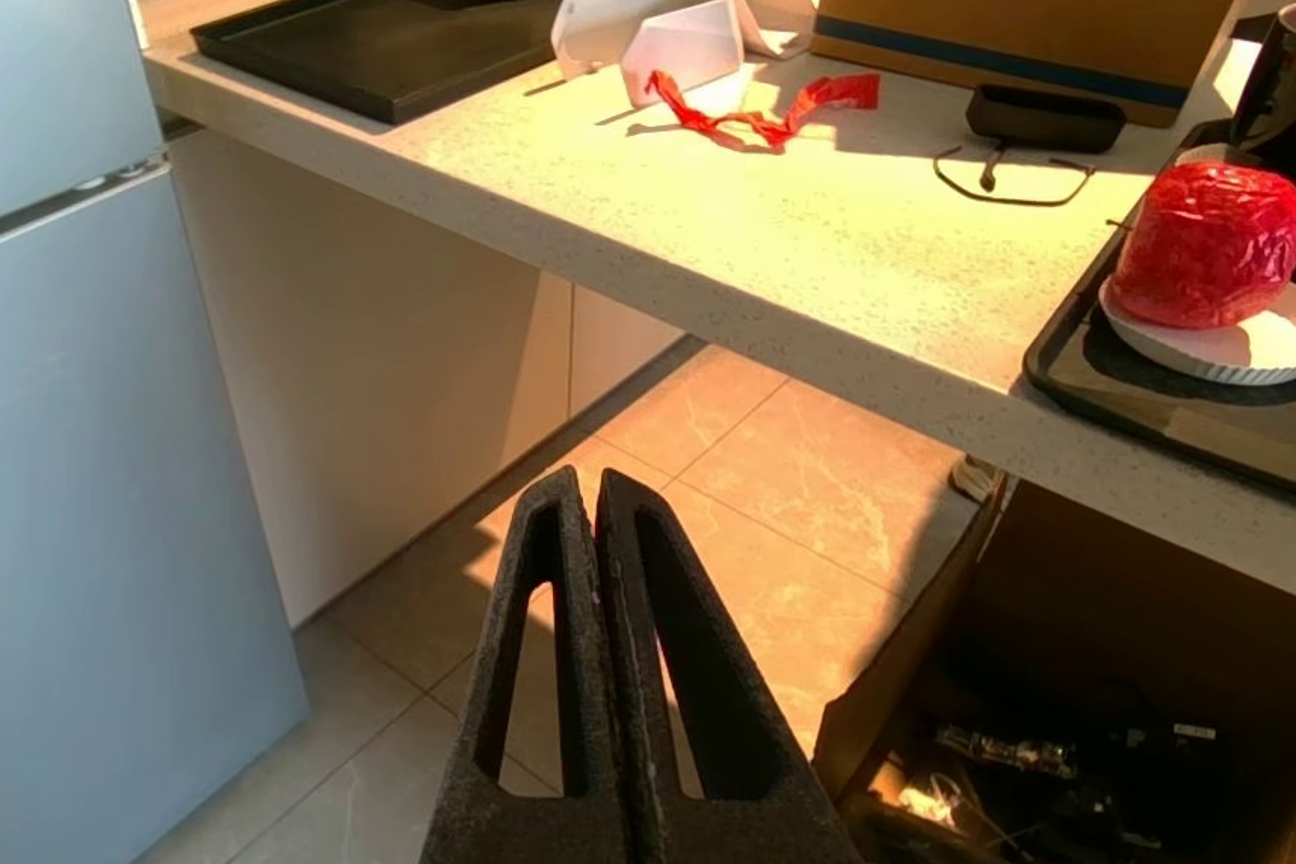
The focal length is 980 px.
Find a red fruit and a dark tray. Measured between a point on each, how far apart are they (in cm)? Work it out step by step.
Red fruit: at (1212, 248), depth ≈ 44.6 cm
Dark tray: at (387, 49), depth ≈ 77.3 cm
Offset in the image plane ≈ 49.0 cm
Depth offset = 77.3 - 44.6 = 32.7 cm
Distance = √(offset in the image plane² + depth offset²) = √(49.0² + 32.7²) = 58.9 cm
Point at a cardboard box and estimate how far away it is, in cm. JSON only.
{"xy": [1112, 44], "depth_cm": 65.8}
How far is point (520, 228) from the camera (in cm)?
60.5
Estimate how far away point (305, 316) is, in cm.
106.5
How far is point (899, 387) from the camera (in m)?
0.492
